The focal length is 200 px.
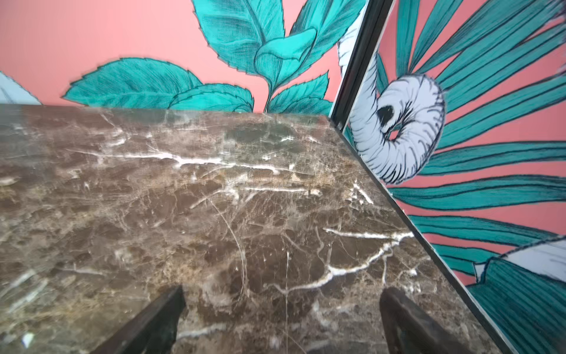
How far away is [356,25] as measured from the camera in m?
0.39

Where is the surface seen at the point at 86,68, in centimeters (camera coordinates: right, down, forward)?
(-33.0, -18.3, 33.8)

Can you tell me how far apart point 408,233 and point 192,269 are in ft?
0.82

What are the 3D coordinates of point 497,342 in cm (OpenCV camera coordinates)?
(19.7, 13.5, 17.9)

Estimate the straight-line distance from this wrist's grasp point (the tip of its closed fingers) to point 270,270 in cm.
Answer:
10.2

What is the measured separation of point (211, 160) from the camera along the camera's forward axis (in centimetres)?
28.7

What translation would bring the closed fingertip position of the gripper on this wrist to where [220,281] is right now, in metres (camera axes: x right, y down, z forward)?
(-0.053, 0.032, 0.084)

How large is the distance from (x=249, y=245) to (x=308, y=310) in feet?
0.26

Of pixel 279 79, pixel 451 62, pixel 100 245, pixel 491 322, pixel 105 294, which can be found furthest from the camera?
pixel 279 79

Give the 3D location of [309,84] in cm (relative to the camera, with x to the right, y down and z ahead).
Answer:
(6.5, -20.4, 43.9)

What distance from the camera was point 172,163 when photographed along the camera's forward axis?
10.63 inches

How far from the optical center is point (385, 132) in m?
0.38

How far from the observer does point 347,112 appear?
1.541ft

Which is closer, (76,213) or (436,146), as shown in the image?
(76,213)

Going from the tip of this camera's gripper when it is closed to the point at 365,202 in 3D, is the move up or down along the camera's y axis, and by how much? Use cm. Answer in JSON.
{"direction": "up", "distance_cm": 2.6}

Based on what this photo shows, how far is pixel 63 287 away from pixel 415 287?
0.32 metres

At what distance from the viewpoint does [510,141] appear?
0.21 meters

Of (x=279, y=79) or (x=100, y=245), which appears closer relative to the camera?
(x=100, y=245)

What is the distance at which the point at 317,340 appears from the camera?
0.16m

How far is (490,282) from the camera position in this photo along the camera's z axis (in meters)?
0.23

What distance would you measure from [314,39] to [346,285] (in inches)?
15.93

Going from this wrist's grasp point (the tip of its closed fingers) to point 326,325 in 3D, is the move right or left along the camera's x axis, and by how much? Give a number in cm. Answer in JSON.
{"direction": "right", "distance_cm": 4.0}

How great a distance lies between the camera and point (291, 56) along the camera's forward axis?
397 millimetres

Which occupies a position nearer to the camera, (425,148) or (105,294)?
(105,294)

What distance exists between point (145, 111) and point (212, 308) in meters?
0.34

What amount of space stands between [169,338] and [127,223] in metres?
0.16

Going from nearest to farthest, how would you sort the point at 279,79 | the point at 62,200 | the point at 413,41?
the point at 62,200, the point at 413,41, the point at 279,79
